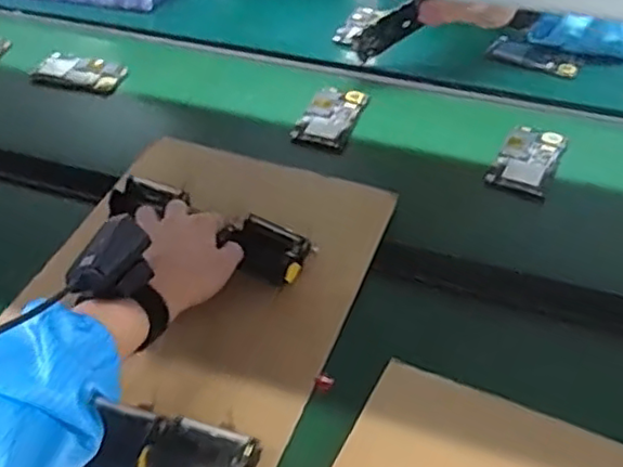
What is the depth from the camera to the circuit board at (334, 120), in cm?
85.3
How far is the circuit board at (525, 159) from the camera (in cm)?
78.6
